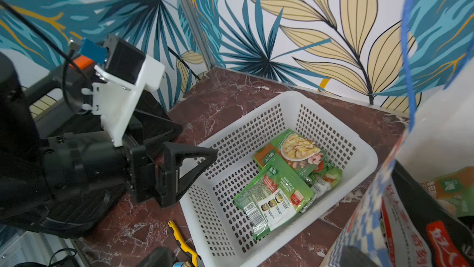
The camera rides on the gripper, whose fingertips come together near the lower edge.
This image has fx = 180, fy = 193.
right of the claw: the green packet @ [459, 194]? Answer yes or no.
Yes
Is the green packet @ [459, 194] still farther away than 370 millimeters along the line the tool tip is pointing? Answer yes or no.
No
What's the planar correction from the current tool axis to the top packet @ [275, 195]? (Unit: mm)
45 millimeters to the right, 173 millimeters down
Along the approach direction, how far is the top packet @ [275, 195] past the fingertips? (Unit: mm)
258 millimeters
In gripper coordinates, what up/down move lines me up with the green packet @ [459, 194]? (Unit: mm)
83 millimeters down
